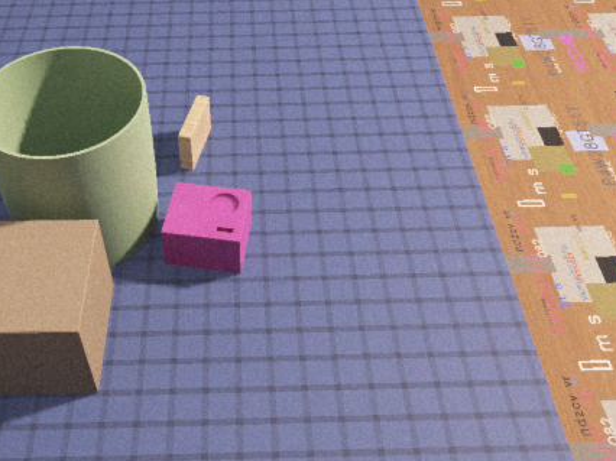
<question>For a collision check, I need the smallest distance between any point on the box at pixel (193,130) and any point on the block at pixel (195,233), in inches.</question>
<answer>2.3 in.</answer>
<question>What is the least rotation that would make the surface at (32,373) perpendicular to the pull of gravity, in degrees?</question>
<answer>90 deg.</answer>
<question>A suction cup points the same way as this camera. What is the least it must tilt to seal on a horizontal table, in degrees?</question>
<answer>39 deg.</answer>
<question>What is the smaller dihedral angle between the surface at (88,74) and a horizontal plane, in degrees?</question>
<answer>90 deg.</answer>
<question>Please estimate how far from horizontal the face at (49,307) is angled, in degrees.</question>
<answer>0 deg.</answer>
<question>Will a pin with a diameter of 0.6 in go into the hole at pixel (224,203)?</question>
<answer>Yep.</answer>
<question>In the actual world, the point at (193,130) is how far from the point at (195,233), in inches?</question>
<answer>4.9 in.</answer>
